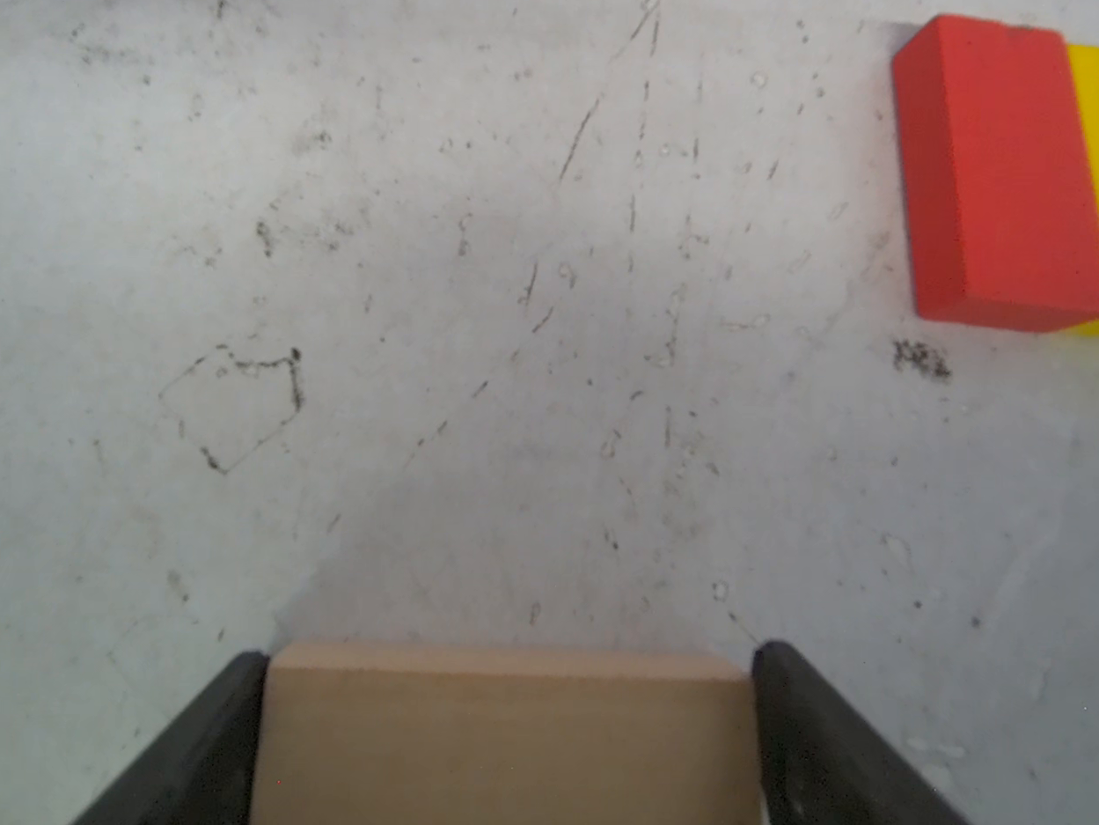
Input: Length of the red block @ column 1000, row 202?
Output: 6.1 centimeters
